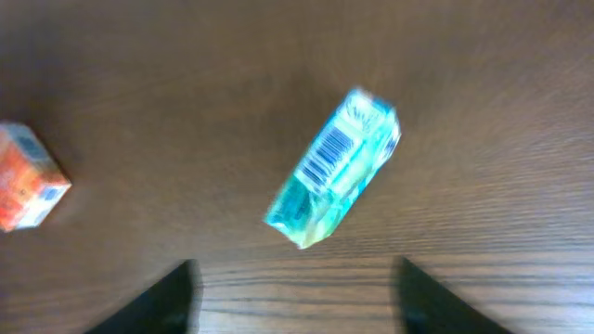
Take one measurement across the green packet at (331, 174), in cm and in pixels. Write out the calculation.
Actual size ≈ 7.4 cm
Opposite edges: (286, 235), (385, 102)
Size in pixels = √((385 - 286)² + (235 - 102)²) = 166 px
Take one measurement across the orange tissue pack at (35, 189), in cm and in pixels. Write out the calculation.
Actual size ≈ 7.7 cm
Opposite edges: (35, 136), (35, 226)
Size in pixels = 226 - 136 = 90 px
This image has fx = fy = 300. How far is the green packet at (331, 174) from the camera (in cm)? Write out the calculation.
Distance = focal length · actual size / size in pixels = 300 · 7.4 / 166 = 13.4 cm
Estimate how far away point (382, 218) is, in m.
0.180
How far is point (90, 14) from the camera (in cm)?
25.0
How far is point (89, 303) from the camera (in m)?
0.246
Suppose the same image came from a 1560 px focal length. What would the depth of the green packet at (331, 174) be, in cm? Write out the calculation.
Distance = focal length · actual size / size in pixels = 1560 · 7.4 / 166 = 69.5 cm
